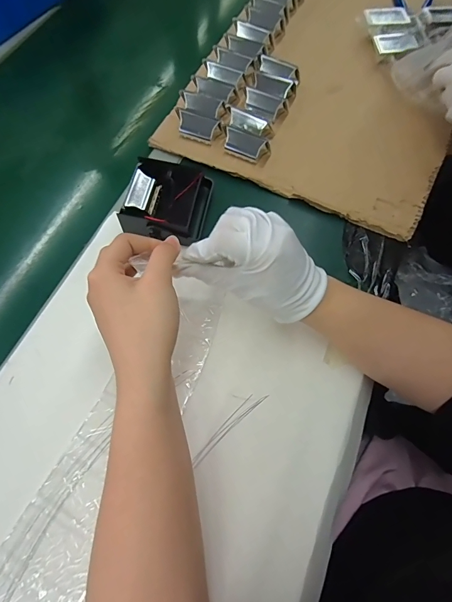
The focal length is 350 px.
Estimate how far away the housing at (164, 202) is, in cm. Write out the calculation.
Edge pixels: (126, 192), (207, 210)
Physical size ≈ 9.5 cm
Size in the image = √((207 - 126)² + (210 - 192)²) = 83 px
Depth = focal length × physical size / size in the image = 350 × 9.5 / 83 = 40.1 cm
